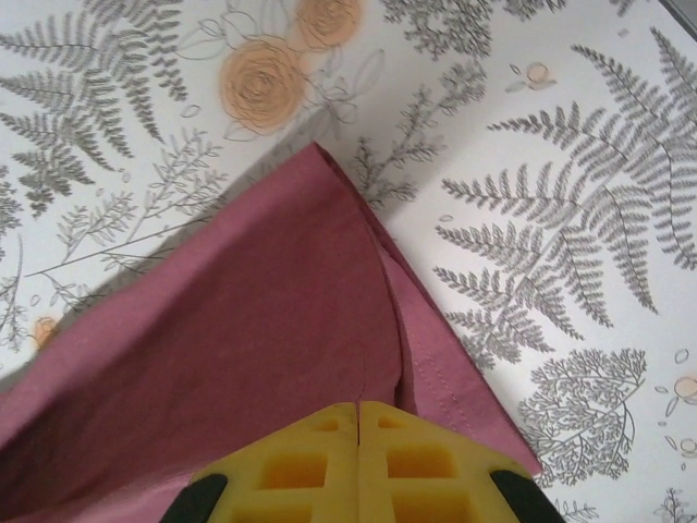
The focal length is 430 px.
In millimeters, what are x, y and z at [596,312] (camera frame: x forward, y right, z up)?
(177, 103, -21)

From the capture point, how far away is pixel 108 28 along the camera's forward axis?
197 millimetres

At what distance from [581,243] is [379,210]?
85mm

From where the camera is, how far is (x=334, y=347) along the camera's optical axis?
0.194 metres

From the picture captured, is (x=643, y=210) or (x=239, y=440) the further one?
(x=239, y=440)

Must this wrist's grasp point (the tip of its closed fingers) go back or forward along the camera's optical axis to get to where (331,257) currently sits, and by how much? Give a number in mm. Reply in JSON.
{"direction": "forward", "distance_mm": 97}

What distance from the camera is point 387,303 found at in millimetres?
186

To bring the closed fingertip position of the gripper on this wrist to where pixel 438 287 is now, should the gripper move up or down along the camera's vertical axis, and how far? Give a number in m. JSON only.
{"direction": "up", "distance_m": 0.024}

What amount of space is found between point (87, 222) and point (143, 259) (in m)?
0.035

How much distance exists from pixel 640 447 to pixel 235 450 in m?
0.182

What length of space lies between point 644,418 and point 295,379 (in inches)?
6.01

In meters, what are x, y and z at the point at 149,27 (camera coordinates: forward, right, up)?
(0.194, -0.093, 0.108)

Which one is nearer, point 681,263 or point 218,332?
point 681,263

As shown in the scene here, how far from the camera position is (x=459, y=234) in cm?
18.3

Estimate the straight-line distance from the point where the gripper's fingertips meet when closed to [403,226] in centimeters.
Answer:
10.8

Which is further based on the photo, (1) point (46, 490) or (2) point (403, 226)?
(1) point (46, 490)

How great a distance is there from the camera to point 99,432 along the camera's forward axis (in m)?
0.218

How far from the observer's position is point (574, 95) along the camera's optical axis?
16.8cm

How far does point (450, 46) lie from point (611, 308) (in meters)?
0.128

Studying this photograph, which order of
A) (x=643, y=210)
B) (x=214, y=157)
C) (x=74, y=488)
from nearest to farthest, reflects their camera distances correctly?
(x=643, y=210), (x=214, y=157), (x=74, y=488)

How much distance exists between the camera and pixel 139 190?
0.673ft

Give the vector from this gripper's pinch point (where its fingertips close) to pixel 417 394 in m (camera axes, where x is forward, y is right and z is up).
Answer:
(0.097, 0.028, -0.024)

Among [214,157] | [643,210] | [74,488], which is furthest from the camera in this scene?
[74,488]

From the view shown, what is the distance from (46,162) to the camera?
0.212m

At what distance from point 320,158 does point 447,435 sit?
135 mm

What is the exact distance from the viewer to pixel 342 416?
0.083 m

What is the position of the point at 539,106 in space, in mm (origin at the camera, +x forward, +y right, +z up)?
(171, 76, 63)
